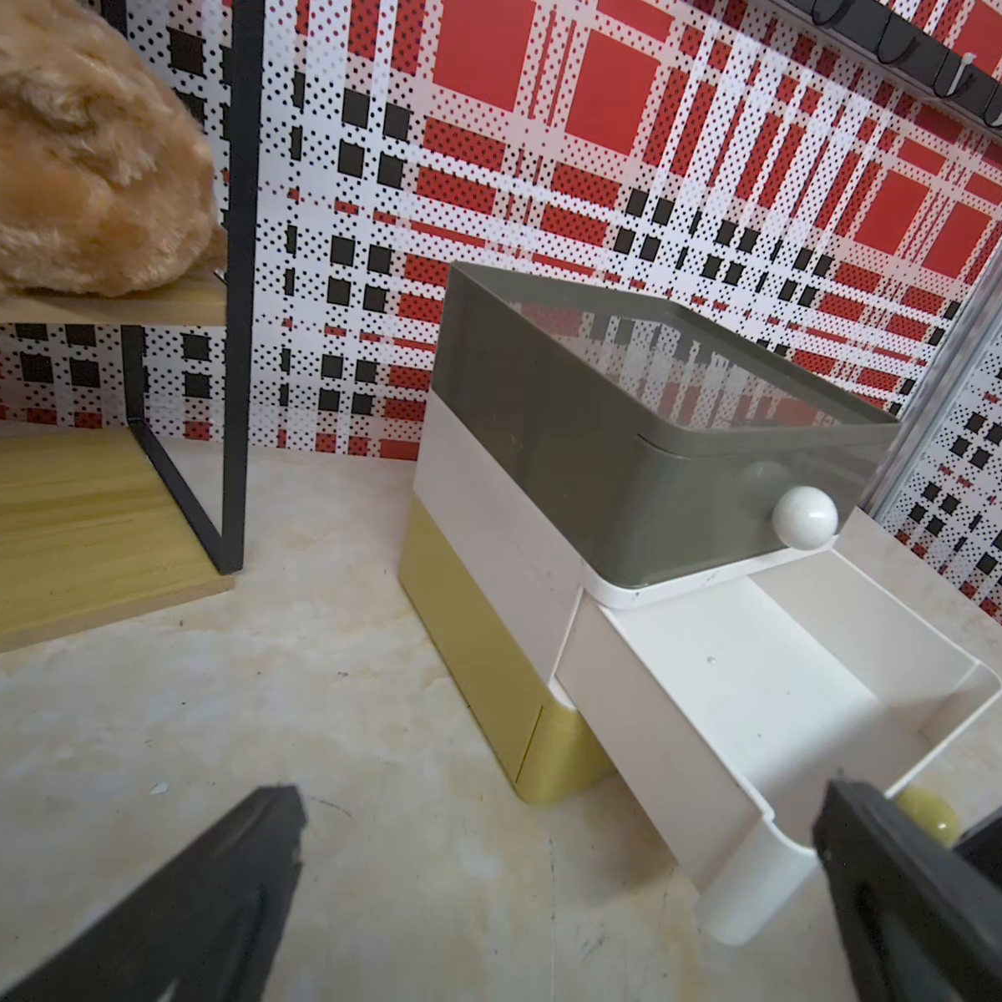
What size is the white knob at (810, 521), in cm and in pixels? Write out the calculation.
Real size ≈ 2.8 cm
Opposite edges: (779, 501), (832, 536)
Size in the image = √((832 - 779)² + (536 - 501)²) = 64 px
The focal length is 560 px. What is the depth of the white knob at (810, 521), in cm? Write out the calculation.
Distance = focal length · real size / size in the image = 560 · 2.8 / 64 = 24.5 cm
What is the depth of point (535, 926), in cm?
25.8
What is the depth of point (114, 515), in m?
0.37
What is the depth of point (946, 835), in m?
0.22
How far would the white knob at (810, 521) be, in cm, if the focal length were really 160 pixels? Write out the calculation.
Distance = focal length · real size / size in the image = 160 · 2.8 / 64 = 7.0 cm
